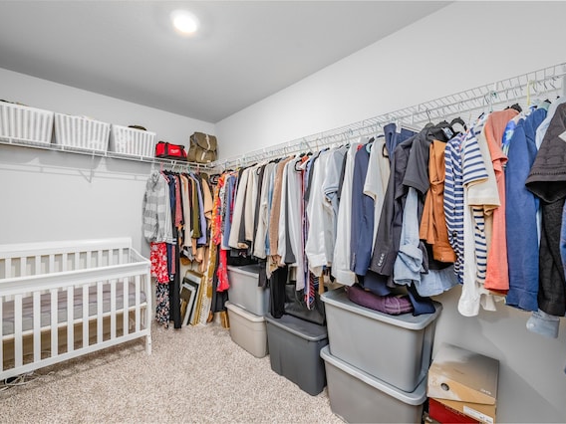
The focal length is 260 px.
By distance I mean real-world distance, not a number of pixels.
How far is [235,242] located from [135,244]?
136 cm

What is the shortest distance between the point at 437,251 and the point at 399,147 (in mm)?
492

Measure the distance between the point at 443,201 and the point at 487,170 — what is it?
19 cm

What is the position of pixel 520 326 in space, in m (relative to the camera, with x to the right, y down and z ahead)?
(1.16, 0.57, 1.34)

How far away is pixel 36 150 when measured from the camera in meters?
2.14

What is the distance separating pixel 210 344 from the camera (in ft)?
7.43

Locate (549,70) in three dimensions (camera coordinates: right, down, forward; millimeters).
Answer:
(1249, -668, 1290)

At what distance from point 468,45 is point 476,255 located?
48.3 inches

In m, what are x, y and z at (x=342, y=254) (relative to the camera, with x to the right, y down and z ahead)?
(0.31, 0.23, 1.40)

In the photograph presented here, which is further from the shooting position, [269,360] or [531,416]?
[269,360]

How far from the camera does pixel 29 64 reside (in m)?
1.98

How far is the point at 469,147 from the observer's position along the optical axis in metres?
1.03

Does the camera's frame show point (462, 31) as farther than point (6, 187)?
No

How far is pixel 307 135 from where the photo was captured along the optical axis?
228 centimetres

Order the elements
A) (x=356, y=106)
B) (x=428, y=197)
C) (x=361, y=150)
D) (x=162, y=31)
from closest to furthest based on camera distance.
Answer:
(x=428, y=197), (x=361, y=150), (x=162, y=31), (x=356, y=106)

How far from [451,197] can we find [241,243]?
1.43 metres

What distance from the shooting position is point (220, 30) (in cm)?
168

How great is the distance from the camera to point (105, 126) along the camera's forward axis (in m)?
2.27

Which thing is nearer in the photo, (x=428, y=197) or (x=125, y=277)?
(x=428, y=197)

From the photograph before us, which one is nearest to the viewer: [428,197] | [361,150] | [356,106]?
[428,197]

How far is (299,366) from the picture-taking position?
5.72ft

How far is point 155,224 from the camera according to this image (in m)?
2.56

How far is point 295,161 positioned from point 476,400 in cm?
149
